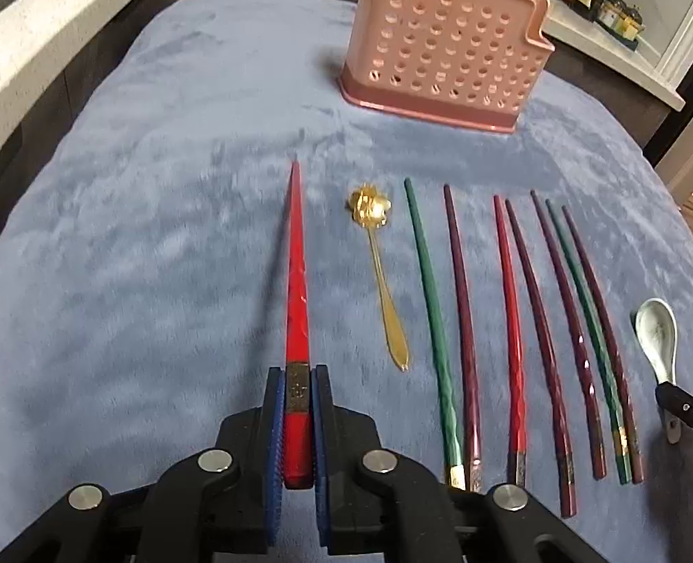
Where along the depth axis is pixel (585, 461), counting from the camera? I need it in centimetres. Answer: Around 21.9 cm
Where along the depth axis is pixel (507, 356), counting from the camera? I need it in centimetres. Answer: Around 24.5 cm
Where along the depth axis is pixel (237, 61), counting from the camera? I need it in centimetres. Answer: Around 35.4 cm
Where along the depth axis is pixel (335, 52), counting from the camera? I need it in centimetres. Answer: Around 40.9 cm
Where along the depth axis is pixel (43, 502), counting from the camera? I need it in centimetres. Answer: Around 13.6 cm
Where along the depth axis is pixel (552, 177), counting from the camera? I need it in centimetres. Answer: Around 36.9 cm
